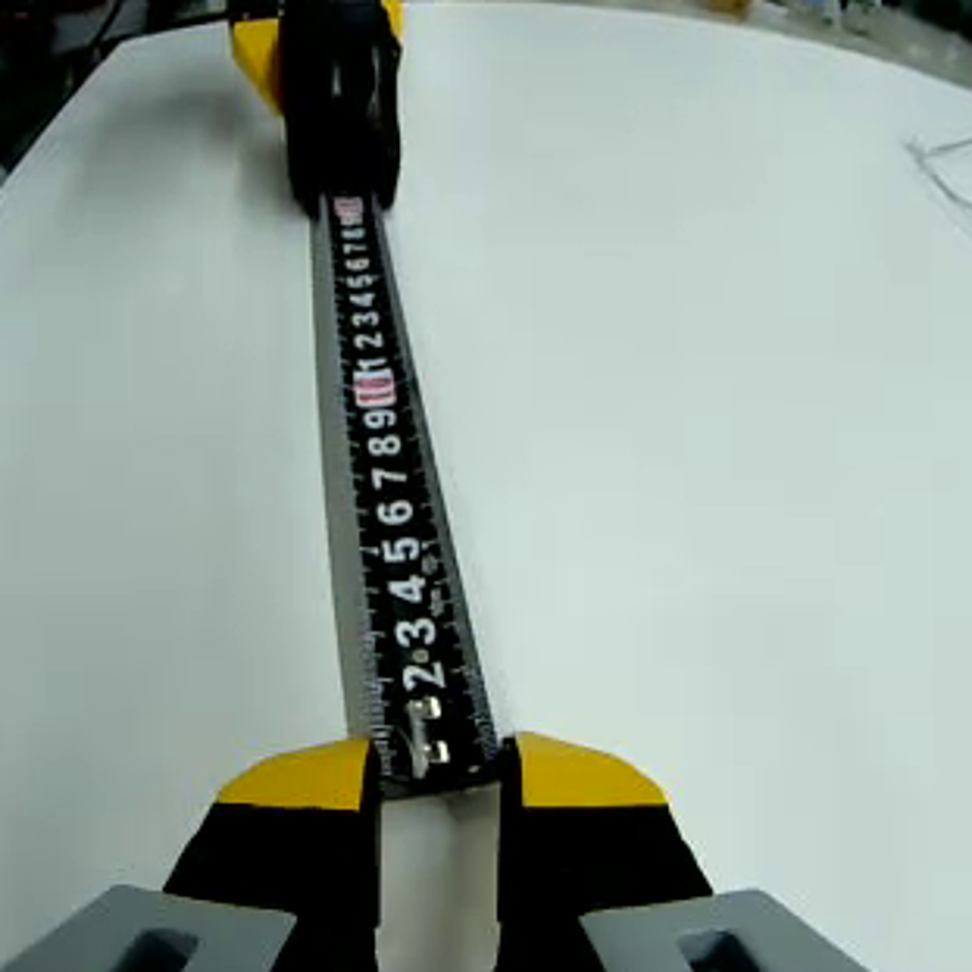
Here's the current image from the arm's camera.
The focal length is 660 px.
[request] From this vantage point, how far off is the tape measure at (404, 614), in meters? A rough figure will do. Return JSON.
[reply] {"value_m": 0.13}
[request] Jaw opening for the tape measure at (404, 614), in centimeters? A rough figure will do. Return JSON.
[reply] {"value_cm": 3}
